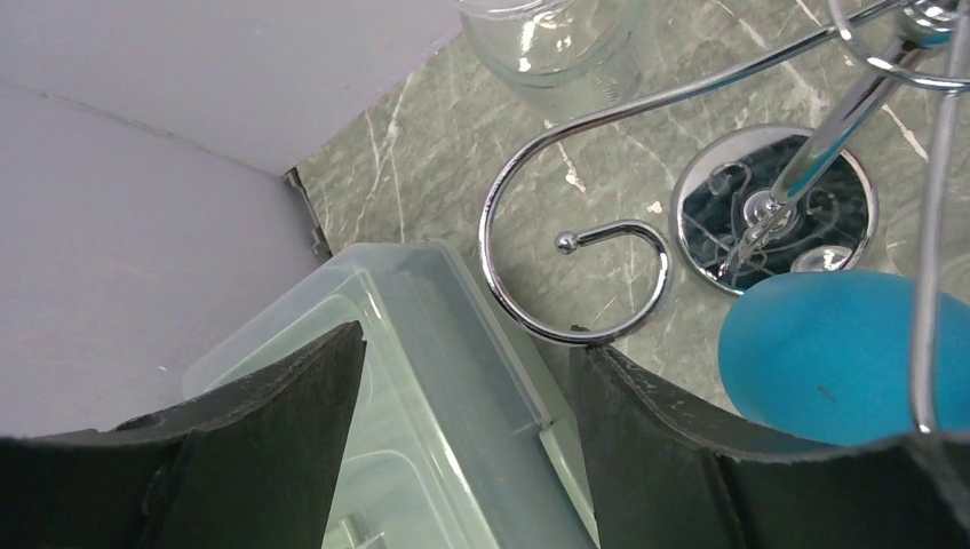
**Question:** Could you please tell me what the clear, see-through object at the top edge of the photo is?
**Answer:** A clear glass or jar

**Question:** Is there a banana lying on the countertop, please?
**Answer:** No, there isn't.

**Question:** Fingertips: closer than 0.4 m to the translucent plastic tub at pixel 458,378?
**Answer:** Yes.

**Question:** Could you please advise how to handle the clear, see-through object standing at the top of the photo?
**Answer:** Please grip it gently and keep it upright, as it may be breakable.

